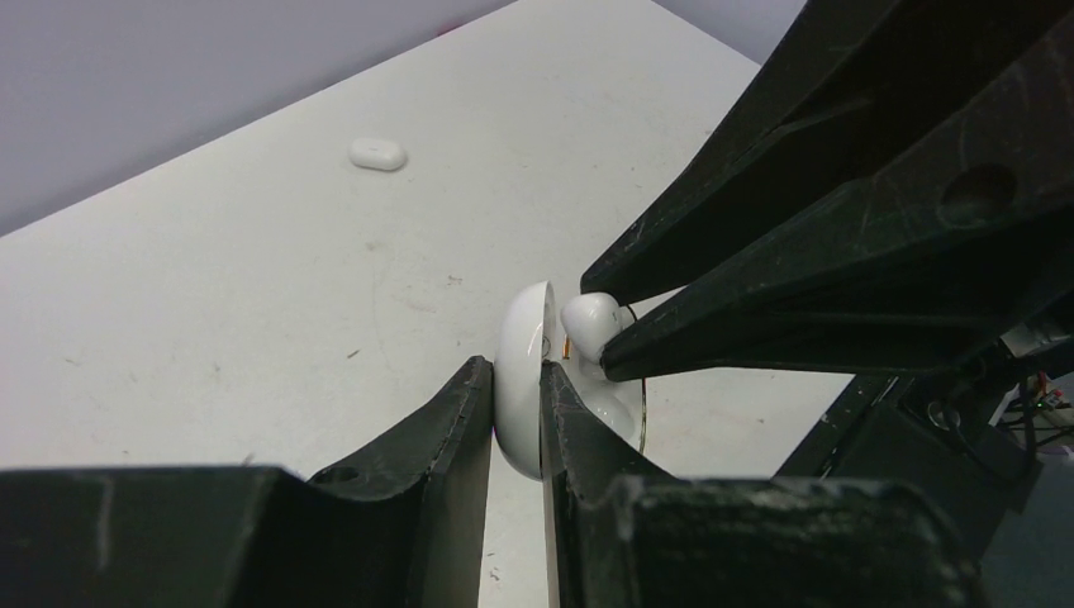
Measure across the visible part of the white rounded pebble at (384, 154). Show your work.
Actual span ~ 7.0 cm
Edges: (348, 150), (407, 158)
Apparent span = sqrt((407 - 348)**2 + (158 - 150)**2) = 60 px
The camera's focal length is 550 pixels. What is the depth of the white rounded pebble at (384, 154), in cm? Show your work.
Distance from the camera = focal length * actual span / apparent span = 550 * 7.0 / 60 = 64.2 cm
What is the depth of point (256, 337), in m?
0.529
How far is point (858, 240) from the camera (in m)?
0.091
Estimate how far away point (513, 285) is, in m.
0.577
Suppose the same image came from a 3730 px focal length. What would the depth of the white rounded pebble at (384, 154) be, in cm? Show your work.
Distance from the camera = focal length * actual span / apparent span = 3730 * 7.0 / 60 = 435.2 cm
